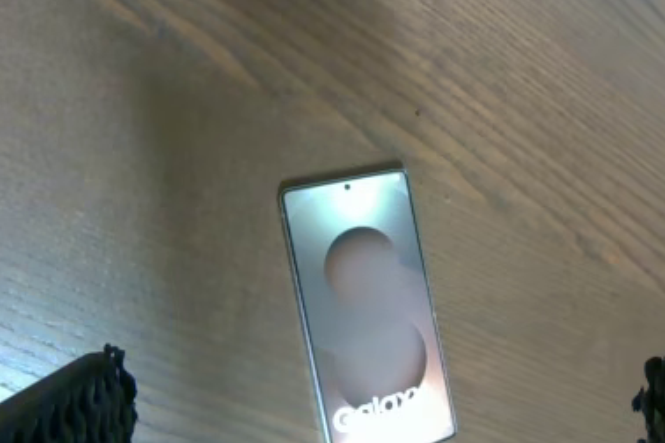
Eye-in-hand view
Q1. How far left/right must the TCP travel to sit in line with the phone? Reply in plain English.
A1. Taken left-right from the claw, the phone is located 0.6 inches to the left.

Q2. fingertips to the phone, forward component along the gripper's axis only? Reply in plain English.
A2. The approach depth from the fingertips to the phone is about 7.3 inches.

